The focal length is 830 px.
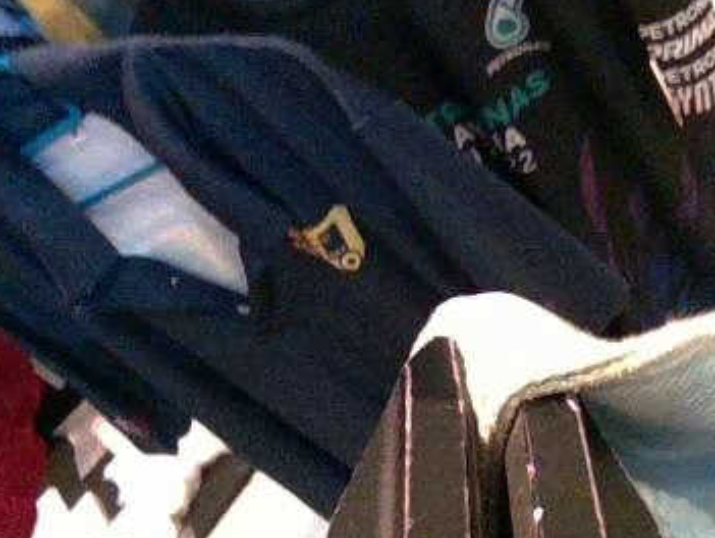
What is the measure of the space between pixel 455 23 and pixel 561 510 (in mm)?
496

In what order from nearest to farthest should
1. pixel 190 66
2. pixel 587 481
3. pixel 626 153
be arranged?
pixel 587 481 → pixel 190 66 → pixel 626 153

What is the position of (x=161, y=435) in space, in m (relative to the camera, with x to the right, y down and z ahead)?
(-0.158, 0.134, 0.685)

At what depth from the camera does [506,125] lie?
57.5 centimetres

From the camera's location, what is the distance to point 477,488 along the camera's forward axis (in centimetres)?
7.6

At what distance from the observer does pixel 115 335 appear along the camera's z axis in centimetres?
57.9

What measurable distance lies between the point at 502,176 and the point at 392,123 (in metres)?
0.197

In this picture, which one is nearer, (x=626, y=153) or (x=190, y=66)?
(x=190, y=66)

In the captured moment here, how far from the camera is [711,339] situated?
0.080 m

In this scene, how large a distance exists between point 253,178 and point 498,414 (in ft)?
1.339

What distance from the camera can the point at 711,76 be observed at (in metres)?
0.519

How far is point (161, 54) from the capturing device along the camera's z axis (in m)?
0.431

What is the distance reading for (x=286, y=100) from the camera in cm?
43.5

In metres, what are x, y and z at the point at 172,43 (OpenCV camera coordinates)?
(-0.095, -0.116, 0.427)

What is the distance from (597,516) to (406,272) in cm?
44.1

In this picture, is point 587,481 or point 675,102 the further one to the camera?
point 675,102

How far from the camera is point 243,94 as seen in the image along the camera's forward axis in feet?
1.433

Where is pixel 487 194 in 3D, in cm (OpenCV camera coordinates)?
(7.4, -4.2, 46.3)

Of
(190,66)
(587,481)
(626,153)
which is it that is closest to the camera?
(587,481)

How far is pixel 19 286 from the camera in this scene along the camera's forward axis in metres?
0.565

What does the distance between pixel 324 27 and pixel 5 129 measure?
0.665 feet

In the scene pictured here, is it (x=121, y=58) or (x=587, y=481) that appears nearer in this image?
(x=587, y=481)
